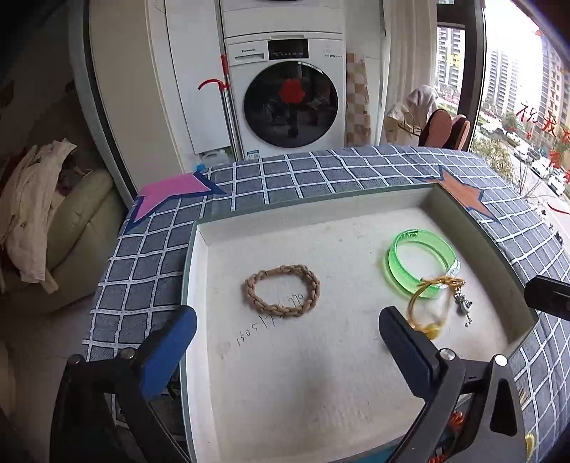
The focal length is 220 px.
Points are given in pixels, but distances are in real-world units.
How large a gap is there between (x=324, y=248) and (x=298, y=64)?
1053 millimetres

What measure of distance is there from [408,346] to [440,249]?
162 millimetres

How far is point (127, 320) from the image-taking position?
168mm

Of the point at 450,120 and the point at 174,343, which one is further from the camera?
the point at 450,120

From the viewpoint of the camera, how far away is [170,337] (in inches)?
3.08

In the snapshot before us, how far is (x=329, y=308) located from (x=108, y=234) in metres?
0.974

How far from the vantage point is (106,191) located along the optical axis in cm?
69.1

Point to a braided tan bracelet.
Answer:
(282, 290)

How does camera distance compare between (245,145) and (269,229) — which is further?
(245,145)

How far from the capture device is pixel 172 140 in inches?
28.16

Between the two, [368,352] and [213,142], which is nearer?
[368,352]

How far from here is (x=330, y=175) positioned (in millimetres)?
304

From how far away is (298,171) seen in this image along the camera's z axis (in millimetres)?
315

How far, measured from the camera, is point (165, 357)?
2.79 inches

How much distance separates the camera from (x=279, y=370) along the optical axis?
13.5 centimetres

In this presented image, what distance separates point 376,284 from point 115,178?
1.082 meters

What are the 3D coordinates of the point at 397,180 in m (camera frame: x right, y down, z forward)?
(0.163, -0.094, 0.289)

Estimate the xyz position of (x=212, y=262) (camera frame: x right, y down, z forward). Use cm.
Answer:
(-7.3, 1.8, 20.6)
